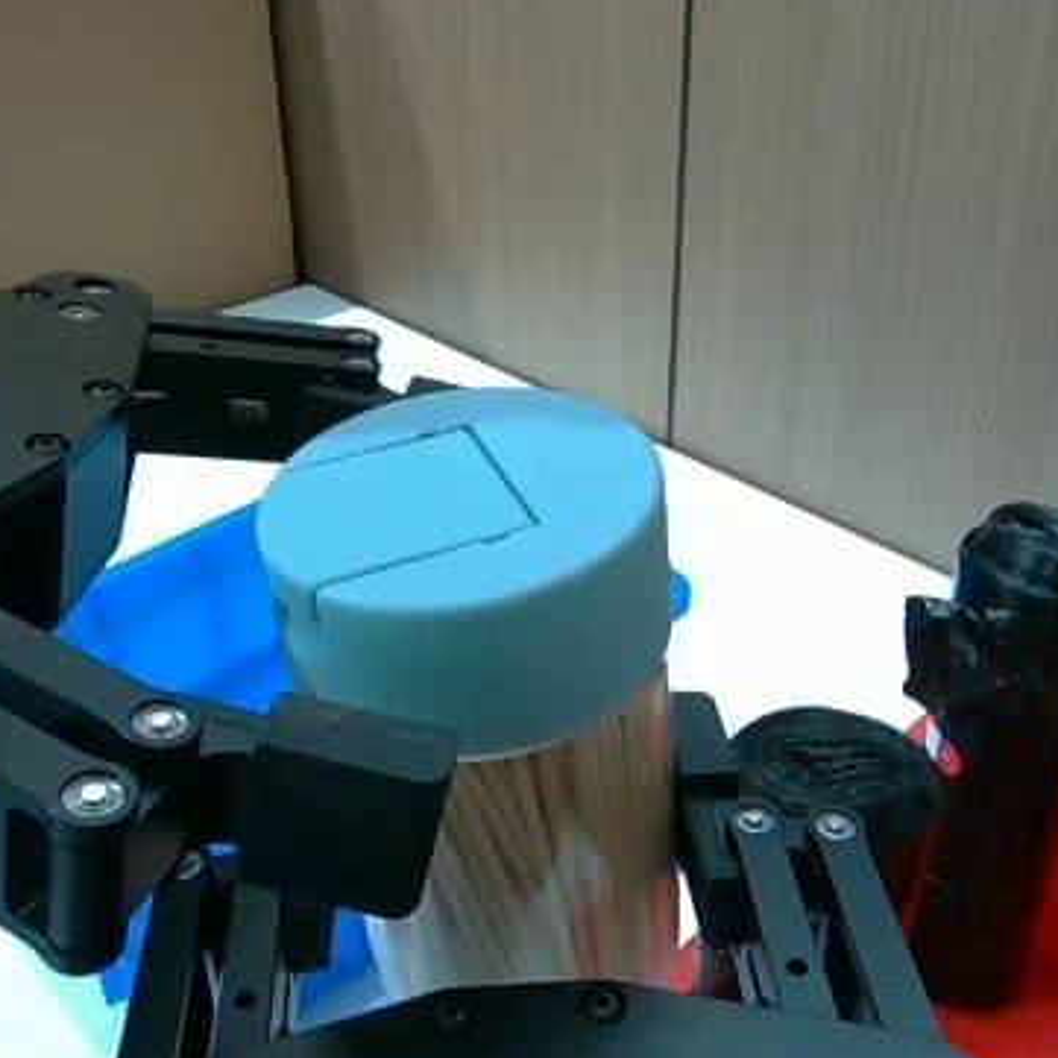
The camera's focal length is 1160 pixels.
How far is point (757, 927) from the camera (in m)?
0.131
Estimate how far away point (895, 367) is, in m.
0.549
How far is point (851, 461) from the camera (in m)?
0.586
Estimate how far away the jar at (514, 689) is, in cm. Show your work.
Actual size ≈ 3.9 cm
Edges: (329, 700), (663, 681)
Size in the image = sqrt((663 - 329)^2 + (700 - 681)^2) = 335 px
Distance from the camera = focal length * actual size / size in the image = 1160 * 3.9 / 335 = 13.5 cm
